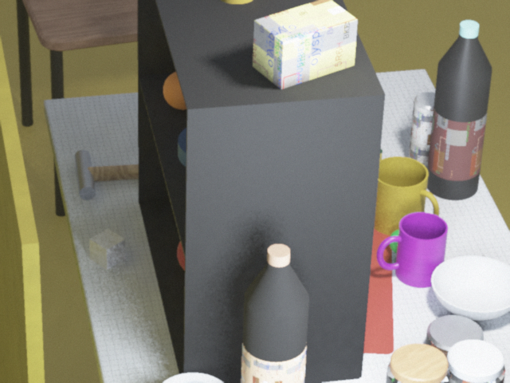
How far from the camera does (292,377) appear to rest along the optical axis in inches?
103.43

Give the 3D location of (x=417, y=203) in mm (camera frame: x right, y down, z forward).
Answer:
(260, 20, 3082)

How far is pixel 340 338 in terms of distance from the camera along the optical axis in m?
2.765

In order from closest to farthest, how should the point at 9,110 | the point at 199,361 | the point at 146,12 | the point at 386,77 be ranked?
1. the point at 9,110
2. the point at 199,361
3. the point at 146,12
4. the point at 386,77

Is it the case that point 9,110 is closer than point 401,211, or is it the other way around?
point 9,110

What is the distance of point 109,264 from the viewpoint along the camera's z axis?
3.011m

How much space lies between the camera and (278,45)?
8.230ft

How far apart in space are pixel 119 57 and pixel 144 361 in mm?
2141

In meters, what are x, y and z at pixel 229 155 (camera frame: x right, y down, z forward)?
(-0.033, -0.048, 2.544)

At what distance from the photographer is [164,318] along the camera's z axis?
2.917 metres

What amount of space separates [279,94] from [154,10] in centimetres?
49.0

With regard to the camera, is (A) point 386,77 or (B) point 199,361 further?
(A) point 386,77

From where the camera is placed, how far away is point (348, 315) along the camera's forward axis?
107.98 inches

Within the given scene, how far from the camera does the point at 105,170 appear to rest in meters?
3.195

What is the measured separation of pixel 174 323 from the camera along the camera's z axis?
9.514 feet

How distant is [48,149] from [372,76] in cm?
206.4

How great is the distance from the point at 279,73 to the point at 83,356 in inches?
60.04
